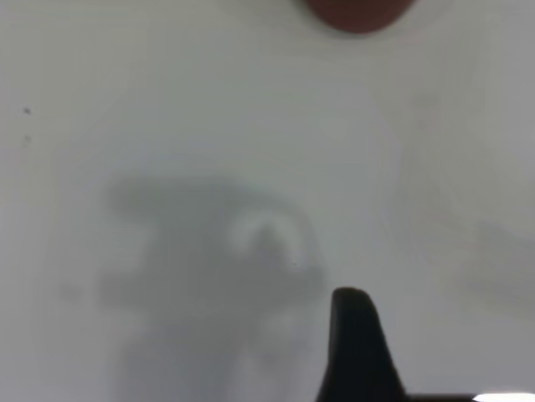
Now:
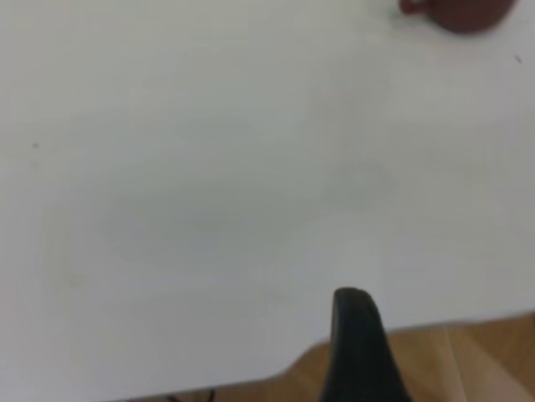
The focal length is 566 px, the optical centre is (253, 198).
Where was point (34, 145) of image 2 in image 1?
[28, 111]
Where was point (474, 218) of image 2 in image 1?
[528, 284]
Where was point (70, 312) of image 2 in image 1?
[65, 327]
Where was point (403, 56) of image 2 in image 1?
[504, 52]
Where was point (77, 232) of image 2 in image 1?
[76, 234]
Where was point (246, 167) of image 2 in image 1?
[280, 180]
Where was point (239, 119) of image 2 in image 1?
[281, 113]
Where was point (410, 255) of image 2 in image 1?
[445, 318]
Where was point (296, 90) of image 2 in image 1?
[358, 82]
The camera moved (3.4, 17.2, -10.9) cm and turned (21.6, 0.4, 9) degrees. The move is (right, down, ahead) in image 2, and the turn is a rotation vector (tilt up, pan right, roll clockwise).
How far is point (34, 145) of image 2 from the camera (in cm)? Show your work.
Same point in image 1: (28, 111)
Lens distortion: small
Corrected for the turn = (28, 111) rotated by (-21.6, -0.4, -9) degrees = (24, 365)
Disparity in y = 365 - 145 = 220 px
Pixels from centre = 365 - 198 = 167 px
Depth = (focal length * move down - pixels from centre * move ahead) / disparity = (566 * 17.2 - 167 * (-10.9)) / 220 = (9735.2 - (-1820.3)) / 220 = 11555.5 / 220 = 52.5 cm
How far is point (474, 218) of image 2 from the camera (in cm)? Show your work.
Same point in image 1: (528, 284)
Lens distortion: small
Corrected for the turn = (528, 284) rotated by (-21.6, -0.4, -9) degrees = (587, 473)
Disparity in y = 473 - 218 = 255 px
Pixels from centre = 473 - 198 = 275 px
Depth = (focal length * move down - pixels from centre * move ahead) / disparity = (566 * 17.2 - 275 * (-10.9)) / 255 = (9735.2 - (-2997.5)) / 255 = 12732.7 / 255 = 49.9 cm
